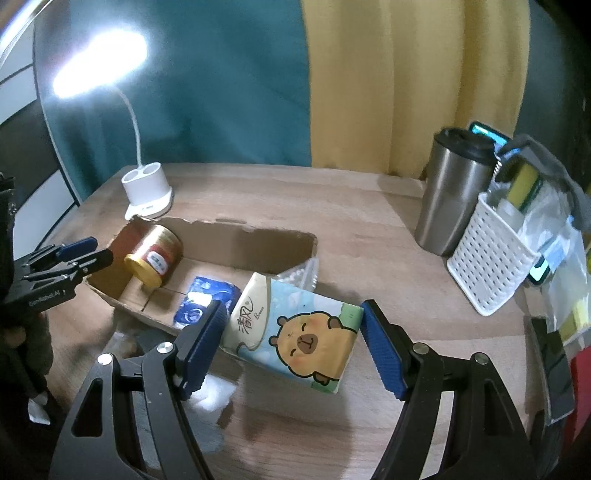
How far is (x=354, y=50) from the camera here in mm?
255

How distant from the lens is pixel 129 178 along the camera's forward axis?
35.9 cm

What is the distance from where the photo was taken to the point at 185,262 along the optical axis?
0.933ft

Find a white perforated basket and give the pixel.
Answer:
[491,259]

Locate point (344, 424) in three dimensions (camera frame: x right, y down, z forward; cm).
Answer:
(4.7, 16.0, 14.8)

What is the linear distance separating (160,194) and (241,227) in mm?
270

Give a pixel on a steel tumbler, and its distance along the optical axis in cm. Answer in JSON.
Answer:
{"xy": [453, 192], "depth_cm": 20.9}

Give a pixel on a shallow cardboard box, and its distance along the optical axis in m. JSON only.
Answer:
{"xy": [236, 236], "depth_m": 0.241}

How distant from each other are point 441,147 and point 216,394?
325 mm

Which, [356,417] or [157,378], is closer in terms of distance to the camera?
[157,378]

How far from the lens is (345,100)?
1.095 feet

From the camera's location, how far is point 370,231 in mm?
317

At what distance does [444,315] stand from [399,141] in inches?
12.67

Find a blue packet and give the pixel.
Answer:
[205,301]

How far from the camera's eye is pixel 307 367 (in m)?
0.093

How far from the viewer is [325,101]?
0.346 metres

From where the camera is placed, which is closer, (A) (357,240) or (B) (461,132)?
(B) (461,132)

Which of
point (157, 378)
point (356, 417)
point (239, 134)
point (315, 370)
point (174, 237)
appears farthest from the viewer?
point (239, 134)

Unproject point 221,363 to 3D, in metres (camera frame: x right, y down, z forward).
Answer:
(-0.068, 0.120, 0.195)

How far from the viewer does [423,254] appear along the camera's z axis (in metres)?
0.279

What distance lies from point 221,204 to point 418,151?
401mm

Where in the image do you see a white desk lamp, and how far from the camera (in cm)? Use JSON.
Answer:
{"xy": [148, 192], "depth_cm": 37.3}
